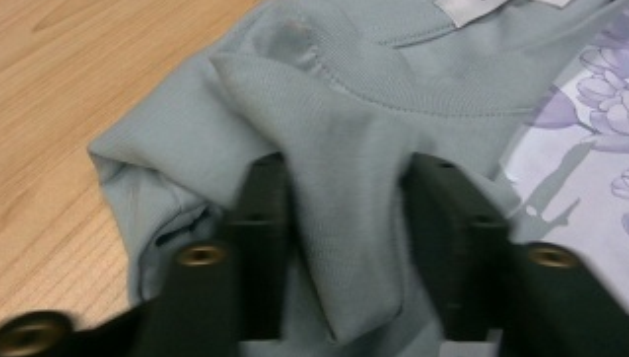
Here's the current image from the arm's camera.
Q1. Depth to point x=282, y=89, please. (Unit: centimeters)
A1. 9.0 centimeters

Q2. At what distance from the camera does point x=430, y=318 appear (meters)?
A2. 0.107 meters

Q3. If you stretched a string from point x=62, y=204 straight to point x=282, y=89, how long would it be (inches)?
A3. 3.4 inches

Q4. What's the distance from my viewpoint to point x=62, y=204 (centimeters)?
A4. 13.1 centimeters

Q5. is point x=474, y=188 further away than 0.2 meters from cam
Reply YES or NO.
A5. NO

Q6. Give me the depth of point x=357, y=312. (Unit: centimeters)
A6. 7.9 centimeters

